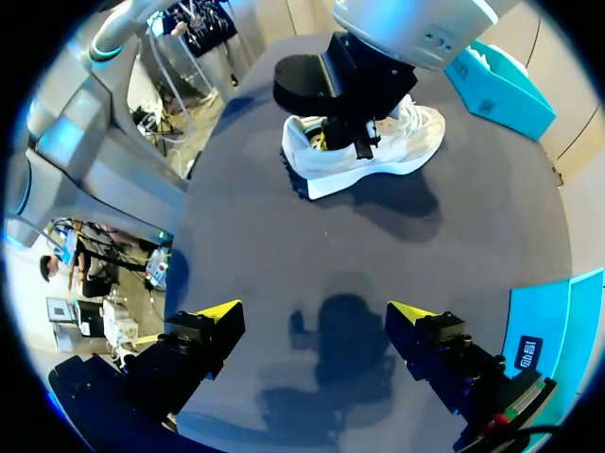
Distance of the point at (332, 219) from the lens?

29.3 cm.

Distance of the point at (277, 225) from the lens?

30.5 cm.

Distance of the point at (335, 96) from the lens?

13.4 cm.

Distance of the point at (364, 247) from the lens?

27.3 cm.

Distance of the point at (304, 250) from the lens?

28.7 cm.

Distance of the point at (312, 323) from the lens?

25.6 cm.

